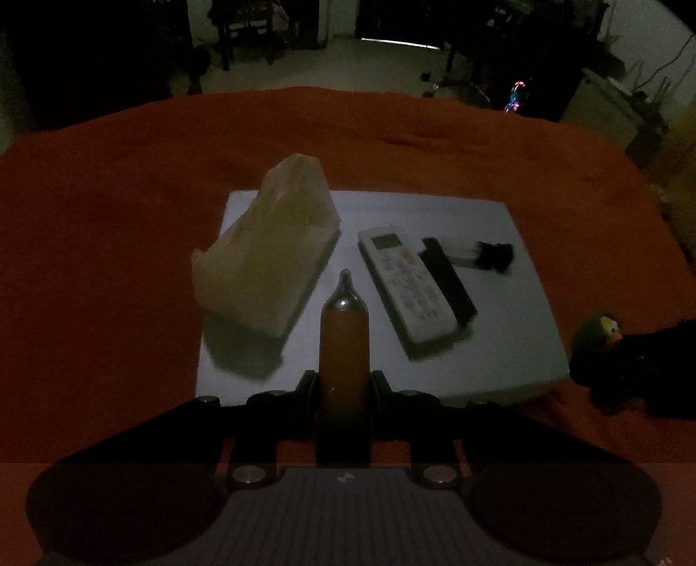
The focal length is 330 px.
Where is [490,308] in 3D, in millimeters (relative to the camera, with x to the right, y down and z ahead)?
(136, 5, 296)

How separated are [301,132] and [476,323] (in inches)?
15.75

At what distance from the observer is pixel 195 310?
0.311 metres

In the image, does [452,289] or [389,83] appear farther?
[389,83]

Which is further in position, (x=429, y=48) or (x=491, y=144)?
(x=429, y=48)

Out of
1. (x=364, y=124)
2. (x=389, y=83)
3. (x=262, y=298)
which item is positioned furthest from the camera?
(x=389, y=83)

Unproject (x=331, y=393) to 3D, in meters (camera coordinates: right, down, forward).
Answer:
(-0.007, 0.037, 0.130)

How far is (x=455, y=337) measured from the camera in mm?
277

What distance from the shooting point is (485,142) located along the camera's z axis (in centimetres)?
51.2

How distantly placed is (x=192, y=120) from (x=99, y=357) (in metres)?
0.454

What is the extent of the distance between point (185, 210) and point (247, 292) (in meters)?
0.228

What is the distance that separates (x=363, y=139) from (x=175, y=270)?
341 millimetres

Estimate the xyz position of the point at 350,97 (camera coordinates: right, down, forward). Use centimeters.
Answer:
(0.3, -39.8, 54.7)

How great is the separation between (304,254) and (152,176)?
1.081 ft

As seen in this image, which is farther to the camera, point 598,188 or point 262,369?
point 598,188

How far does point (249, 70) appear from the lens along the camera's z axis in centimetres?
175.5

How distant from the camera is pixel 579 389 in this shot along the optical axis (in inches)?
11.56

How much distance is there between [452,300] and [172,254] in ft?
1.019

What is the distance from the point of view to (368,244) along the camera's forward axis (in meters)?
0.306

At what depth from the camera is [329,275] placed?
0.298 metres

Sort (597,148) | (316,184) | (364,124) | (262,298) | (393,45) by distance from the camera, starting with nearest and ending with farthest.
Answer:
(262,298) < (316,184) < (364,124) < (597,148) < (393,45)

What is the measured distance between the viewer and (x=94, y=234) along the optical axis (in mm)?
351

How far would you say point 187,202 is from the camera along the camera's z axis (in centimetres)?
38.5
